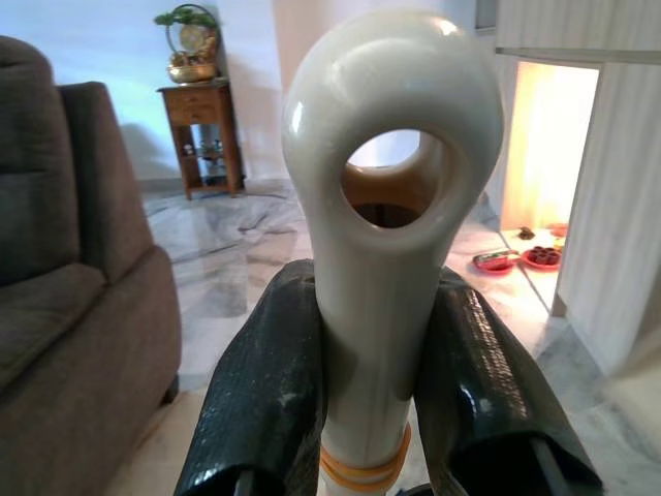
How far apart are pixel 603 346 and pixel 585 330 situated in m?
0.108

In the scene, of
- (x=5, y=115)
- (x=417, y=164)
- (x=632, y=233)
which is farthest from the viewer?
(x=632, y=233)

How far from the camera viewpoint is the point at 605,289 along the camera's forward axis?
107.0 cm

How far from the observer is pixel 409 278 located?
0.064 m

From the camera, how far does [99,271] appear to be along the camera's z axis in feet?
2.720

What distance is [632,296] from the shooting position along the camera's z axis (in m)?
0.947

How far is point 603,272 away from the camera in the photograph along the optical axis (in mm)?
1083

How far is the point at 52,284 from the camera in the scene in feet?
2.541

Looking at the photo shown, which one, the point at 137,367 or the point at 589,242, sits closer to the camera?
the point at 137,367

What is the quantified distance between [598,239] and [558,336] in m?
0.344

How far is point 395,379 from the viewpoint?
0.259 feet

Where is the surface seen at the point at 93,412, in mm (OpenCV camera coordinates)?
(-459, 315, 782)

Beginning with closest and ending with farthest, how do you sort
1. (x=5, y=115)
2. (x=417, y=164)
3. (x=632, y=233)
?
1. (x=417, y=164)
2. (x=5, y=115)
3. (x=632, y=233)

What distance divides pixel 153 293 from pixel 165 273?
0.076m

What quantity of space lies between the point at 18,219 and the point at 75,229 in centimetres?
9.2

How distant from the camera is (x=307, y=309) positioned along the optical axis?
72mm

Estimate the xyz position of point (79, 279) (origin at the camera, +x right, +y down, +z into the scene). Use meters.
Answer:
(-0.494, 0.066, 0.794)

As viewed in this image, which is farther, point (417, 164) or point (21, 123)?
point (21, 123)

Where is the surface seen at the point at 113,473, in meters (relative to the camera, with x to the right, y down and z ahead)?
(-0.452, 0.458, 0.836)

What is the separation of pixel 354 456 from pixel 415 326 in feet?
0.135

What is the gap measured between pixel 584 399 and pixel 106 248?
117.9cm

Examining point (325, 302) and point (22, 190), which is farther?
point (22, 190)

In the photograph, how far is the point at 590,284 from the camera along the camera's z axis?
3.773 ft
